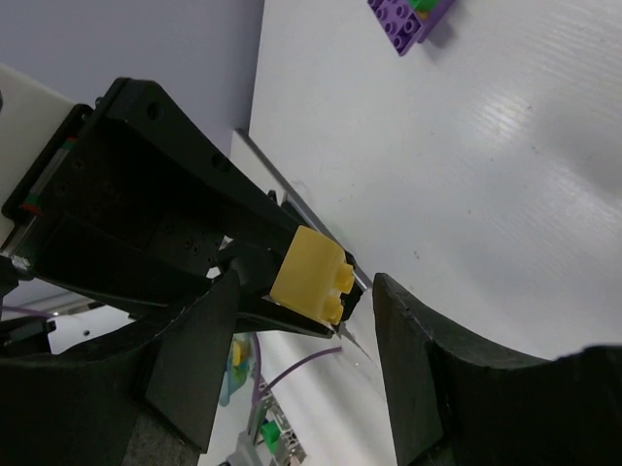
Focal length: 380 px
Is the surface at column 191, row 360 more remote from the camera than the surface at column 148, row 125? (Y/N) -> N
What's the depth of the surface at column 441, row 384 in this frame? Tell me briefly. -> Roughly 6.4 cm from the viewpoint.
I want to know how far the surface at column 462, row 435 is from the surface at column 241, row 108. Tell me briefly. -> That's roughly 68.8 cm.
